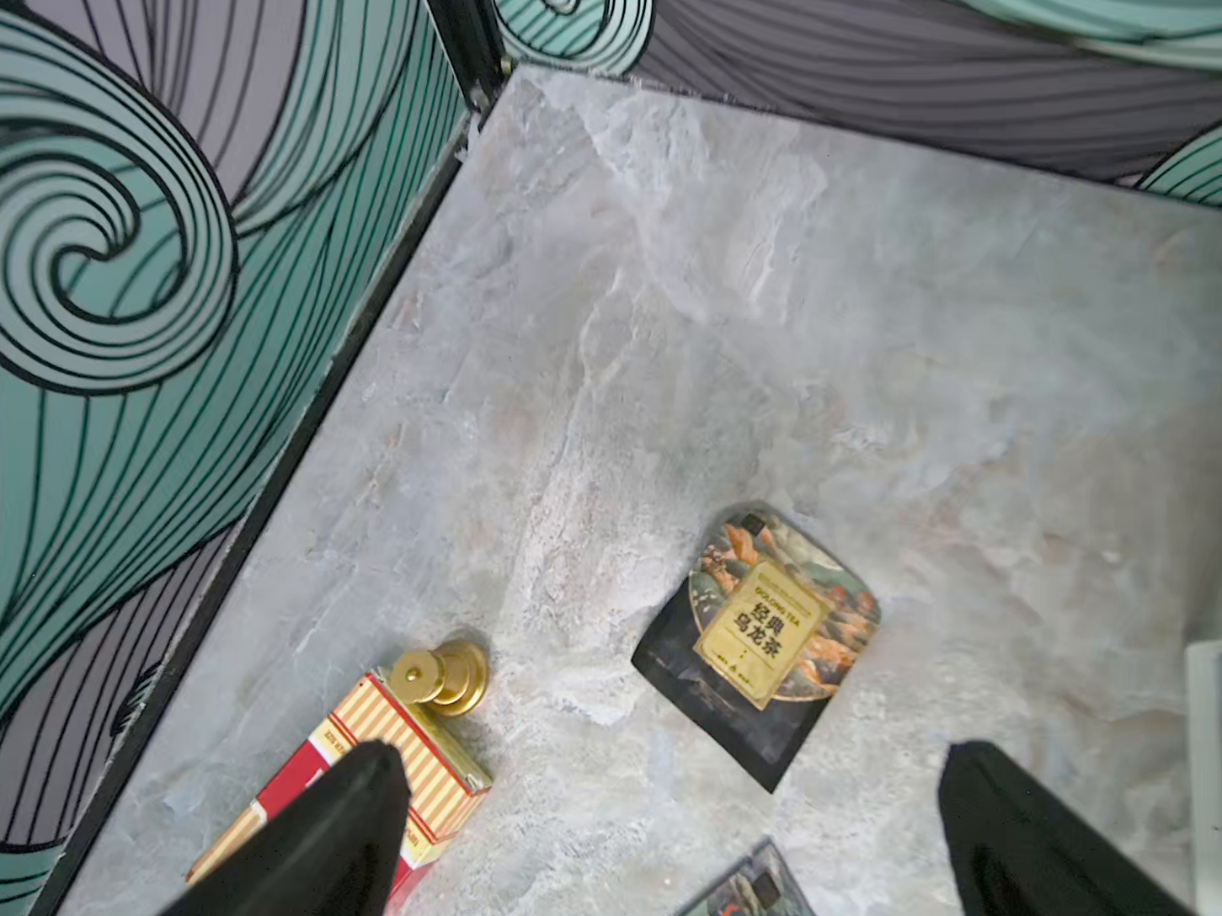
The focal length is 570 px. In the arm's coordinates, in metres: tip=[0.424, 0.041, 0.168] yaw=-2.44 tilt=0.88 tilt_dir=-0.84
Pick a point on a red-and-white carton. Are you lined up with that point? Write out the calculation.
Red-and-white carton: pixel (427, 726)
Going straight down, the gripper lands at: (689, 737)
Gap right in the image ≈ -0.105 m
Gap up in the image ≈ 0.005 m
Image right, in the arm's axes = (cos(yaw), sin(yaw)) = (cos(-2.44), sin(-2.44)) = (-0.764, -0.645)
Image up, in the arm's axes = (-sin(yaw), cos(yaw)) = (0.645, -0.764)
Move = gap right · image right + gap up · image up = -0.105 · (-0.764, -0.645) + 0.005 · (0.645, -0.764) = (0.083, 0.064) m
Target = tip + move = (0.424, 0.041) + (0.083, 0.064) = (0.507, 0.105) m
Distance to move = √(0.083² + 0.064²) = 0.105 m
Lined up (within 0.02 m)? 0.105 ≥ 0.02, so no
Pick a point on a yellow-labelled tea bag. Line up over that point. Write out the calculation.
Yellow-labelled tea bag: pixel (767, 625)
Going straight down, the gripper lands at: (689, 737)
Gap right in the image ≈ 0.035 m
Gap up in the image ≈ 0.041 m
Image right, in the arm's axes = (cos(yaw), sin(yaw)) = (cos(-2.44), sin(-2.44)) = (-0.764, -0.645)
Image up, in the arm's axes = (-sin(yaw), cos(yaw)) = (0.645, -0.764)
Move = gap right · image right + gap up · image up = 0.035 · (-0.764, -0.645) + 0.041 · (0.645, -0.764) = (0.000, -0.054) m
Target = tip + move = (0.424, 0.041) + (0.000, -0.054) = (0.424, -0.013) m
Distance to move = √(0.000² + (-0.054)²) = 0.054 m
Lined up before the move (within 0.02 m)? 0.054 ≥ 0.02, so no
